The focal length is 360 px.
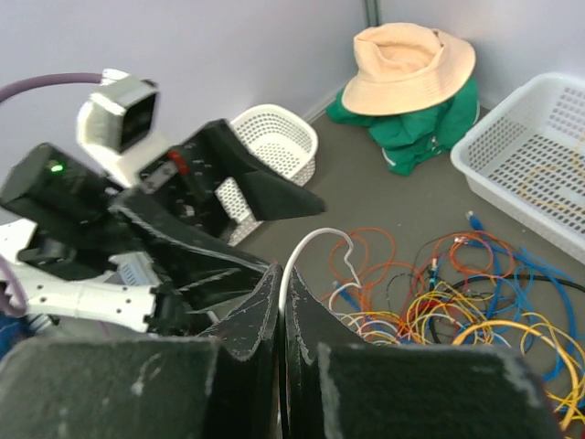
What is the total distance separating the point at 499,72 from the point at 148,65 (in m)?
0.69

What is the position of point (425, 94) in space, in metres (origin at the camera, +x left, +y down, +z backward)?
(-0.240, -0.230, -0.641)

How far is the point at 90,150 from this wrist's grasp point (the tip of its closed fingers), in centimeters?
17.9

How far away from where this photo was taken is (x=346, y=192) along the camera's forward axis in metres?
0.75

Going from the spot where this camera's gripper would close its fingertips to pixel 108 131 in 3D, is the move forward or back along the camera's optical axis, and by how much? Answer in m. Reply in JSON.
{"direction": "forward", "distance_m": 0.083}

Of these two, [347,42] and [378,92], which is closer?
[378,92]

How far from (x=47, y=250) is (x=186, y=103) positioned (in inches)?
19.17

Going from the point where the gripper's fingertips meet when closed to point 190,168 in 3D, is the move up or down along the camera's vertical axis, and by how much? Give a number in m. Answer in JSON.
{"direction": "up", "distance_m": 0.062}

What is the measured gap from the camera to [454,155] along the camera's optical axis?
60.4 cm

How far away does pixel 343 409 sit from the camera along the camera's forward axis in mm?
30

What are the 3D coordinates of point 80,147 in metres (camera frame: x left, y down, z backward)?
(0.395, -0.140, -0.663)

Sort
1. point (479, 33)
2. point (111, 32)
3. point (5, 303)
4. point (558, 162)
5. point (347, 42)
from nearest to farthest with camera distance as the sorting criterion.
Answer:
point (5, 303)
point (111, 32)
point (558, 162)
point (479, 33)
point (347, 42)

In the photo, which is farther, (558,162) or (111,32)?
(558,162)

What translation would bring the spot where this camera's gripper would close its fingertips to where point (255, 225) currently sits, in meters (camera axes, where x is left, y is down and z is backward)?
(0.073, -0.014, -0.600)

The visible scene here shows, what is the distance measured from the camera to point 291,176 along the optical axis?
0.70 meters

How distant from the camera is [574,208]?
0.60 m

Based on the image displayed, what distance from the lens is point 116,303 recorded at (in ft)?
1.78

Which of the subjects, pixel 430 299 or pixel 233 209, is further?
pixel 233 209

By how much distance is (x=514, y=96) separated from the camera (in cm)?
62.7

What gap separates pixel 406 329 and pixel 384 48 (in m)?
0.53

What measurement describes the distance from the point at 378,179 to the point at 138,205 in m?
0.59

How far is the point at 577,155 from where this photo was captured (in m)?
0.64

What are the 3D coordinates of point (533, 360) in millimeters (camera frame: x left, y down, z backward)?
(-350, 201, -515)

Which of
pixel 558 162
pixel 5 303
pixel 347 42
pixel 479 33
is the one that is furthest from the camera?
pixel 347 42

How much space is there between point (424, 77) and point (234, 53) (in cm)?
38.0

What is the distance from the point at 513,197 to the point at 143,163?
1.722ft

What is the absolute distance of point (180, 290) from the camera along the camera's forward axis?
9.89 inches
